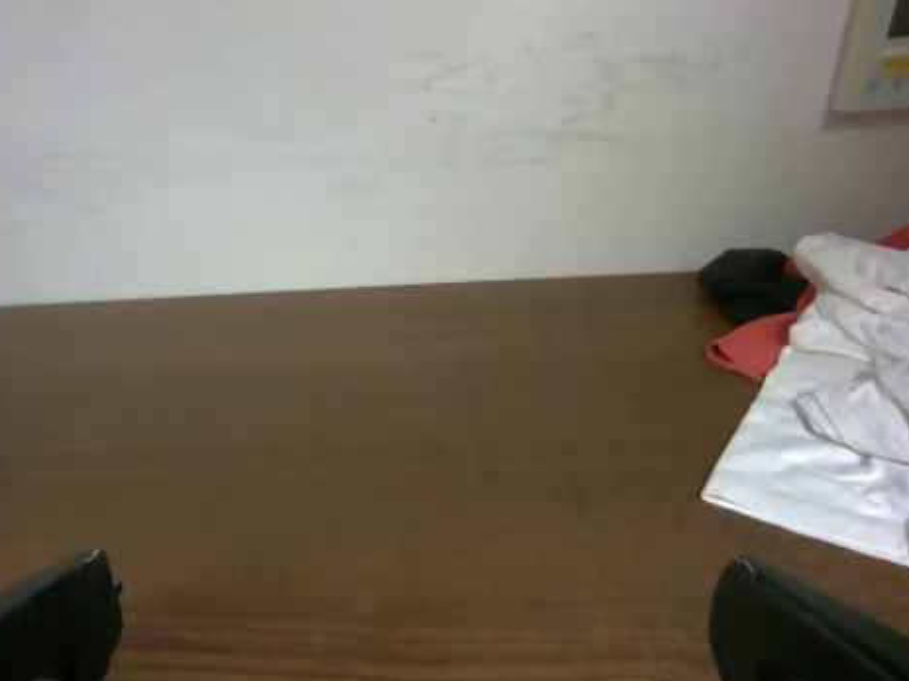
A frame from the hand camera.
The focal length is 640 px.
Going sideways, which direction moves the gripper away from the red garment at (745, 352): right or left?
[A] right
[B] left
B
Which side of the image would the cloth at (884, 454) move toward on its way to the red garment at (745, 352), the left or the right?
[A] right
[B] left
B
